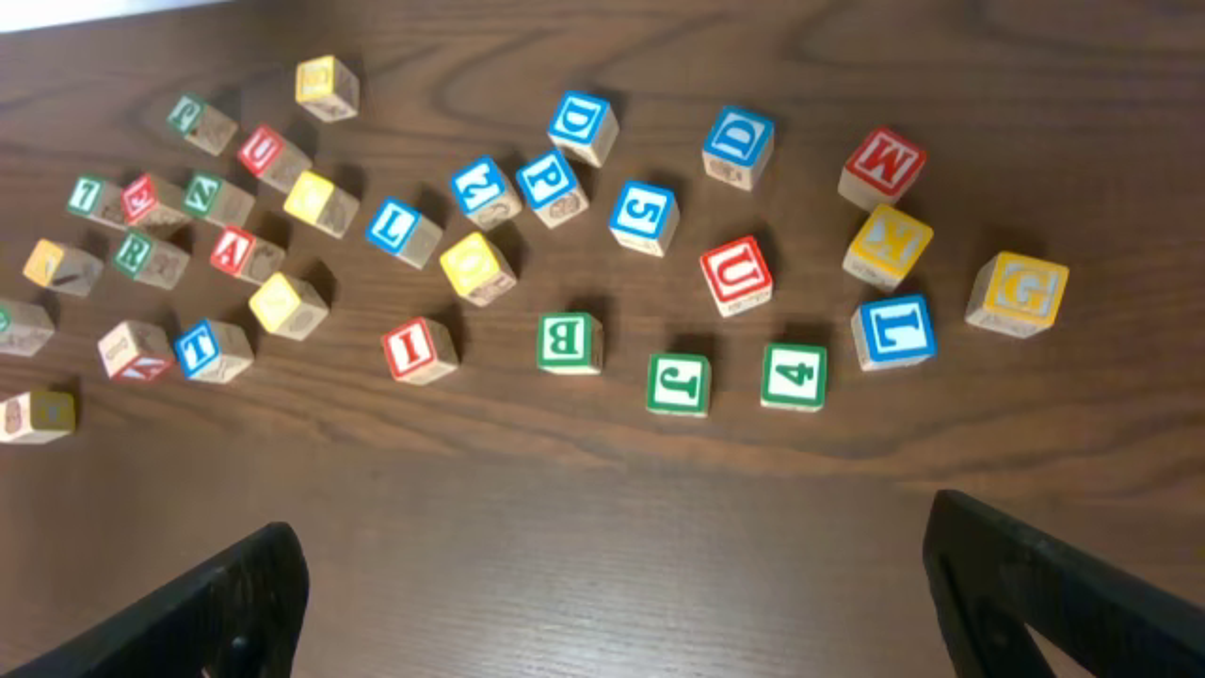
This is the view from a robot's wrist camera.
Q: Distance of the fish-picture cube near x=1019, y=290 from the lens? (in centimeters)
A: approx. 28.5 centimeters
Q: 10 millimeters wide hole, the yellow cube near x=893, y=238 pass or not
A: no
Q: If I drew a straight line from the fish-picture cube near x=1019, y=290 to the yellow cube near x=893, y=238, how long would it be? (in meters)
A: approx. 0.061 meters
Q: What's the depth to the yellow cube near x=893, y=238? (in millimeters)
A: approx. 304 millimeters
